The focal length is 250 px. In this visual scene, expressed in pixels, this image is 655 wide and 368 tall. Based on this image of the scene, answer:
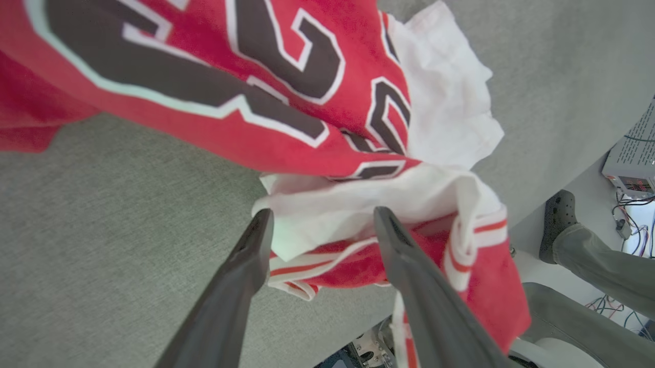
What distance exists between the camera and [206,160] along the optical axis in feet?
0.461

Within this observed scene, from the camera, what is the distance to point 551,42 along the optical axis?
0.658ft

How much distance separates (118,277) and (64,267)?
0.092ft

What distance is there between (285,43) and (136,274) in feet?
0.502

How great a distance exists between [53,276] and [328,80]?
183 millimetres

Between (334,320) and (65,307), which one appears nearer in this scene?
(65,307)

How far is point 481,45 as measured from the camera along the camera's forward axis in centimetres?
17.9

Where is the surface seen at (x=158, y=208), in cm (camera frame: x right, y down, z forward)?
(-9.4, 1.6, 13.9)

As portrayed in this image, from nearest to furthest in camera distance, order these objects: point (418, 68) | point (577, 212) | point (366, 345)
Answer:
point (418, 68), point (366, 345), point (577, 212)

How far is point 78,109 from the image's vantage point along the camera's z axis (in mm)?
109

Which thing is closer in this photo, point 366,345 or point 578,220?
point 366,345

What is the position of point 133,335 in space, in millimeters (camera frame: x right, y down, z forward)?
(-124, 99, 154)

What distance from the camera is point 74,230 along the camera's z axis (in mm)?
129

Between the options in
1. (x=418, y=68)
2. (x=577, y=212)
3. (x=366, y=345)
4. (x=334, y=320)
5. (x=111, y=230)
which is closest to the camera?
(x=111, y=230)

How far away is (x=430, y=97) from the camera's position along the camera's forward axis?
6.74 inches

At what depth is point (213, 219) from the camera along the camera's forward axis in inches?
5.89

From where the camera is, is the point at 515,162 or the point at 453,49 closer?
the point at 453,49

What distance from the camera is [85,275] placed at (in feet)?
0.446

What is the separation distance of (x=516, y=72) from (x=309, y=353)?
0.292 m

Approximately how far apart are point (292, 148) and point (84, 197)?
0.122 meters

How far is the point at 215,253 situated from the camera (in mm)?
155

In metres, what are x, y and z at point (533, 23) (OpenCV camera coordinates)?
(0.166, -0.126, 0.190)

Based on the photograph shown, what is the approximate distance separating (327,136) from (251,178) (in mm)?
69
